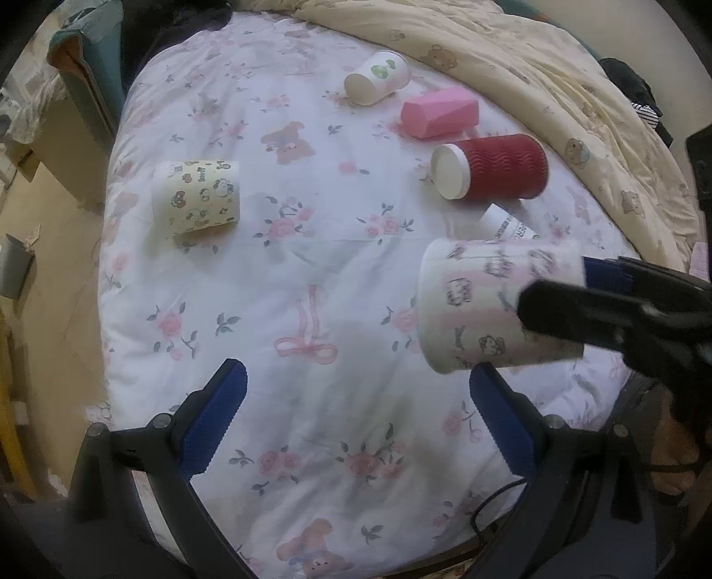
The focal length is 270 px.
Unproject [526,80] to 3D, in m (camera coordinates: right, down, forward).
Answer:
(0.306, -0.374, 0.318)

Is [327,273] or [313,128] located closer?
[327,273]

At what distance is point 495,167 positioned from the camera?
0.230m

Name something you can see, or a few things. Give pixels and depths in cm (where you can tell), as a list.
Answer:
- floral bedsheet (312,276): 22.0 cm
- beige quilt (534,67)

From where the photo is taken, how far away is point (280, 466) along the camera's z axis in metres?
0.164

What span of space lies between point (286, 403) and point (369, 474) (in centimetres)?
8.5

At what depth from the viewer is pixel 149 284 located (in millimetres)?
181

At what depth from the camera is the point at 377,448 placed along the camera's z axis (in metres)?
0.182

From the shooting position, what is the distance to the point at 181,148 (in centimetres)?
23.3

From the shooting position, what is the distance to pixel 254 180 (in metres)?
0.238

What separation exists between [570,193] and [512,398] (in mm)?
410

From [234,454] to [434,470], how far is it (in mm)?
153

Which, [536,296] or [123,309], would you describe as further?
[123,309]

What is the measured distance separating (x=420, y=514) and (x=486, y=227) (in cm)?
24.5

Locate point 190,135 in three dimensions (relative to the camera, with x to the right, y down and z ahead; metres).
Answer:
(-0.199, -0.180, 0.243)

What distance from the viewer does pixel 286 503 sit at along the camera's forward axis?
15.3 cm

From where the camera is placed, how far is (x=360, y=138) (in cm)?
28.1

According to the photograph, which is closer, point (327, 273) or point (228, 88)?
point (327, 273)
